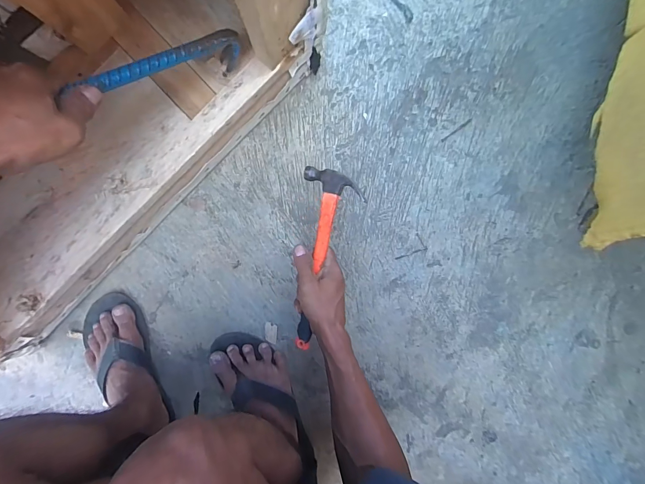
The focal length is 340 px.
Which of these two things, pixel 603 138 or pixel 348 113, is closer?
pixel 603 138

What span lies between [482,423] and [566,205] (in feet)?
1.381

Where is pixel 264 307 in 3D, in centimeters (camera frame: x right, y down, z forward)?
(-10.3, 11.7, 60.8)

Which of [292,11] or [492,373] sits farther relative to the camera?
[492,373]

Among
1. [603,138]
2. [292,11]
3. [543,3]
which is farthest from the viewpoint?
[543,3]

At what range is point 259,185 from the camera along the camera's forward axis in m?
0.601

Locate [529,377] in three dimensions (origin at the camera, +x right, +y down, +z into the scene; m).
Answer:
(0.377, 0.247, 0.618)

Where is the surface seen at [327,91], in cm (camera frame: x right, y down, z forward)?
(0.8, -26.0, 58.8)

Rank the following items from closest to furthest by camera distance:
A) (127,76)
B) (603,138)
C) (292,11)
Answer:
(127,76) → (292,11) → (603,138)

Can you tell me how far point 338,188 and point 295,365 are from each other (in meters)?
0.336

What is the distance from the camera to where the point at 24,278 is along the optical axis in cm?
48.9

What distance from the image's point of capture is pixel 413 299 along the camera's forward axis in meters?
0.610

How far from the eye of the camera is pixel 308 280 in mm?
461

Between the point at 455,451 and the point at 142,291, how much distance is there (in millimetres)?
640

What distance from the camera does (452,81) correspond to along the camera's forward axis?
0.585 m

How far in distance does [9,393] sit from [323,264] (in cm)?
63.6

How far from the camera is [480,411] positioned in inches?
24.39

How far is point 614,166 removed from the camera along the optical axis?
1.408 ft

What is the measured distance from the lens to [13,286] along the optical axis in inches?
19.19

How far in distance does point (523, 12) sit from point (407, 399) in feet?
2.300

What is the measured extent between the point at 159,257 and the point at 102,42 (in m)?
0.333

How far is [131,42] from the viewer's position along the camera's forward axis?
18.55 inches

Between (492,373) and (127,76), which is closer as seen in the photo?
(127,76)
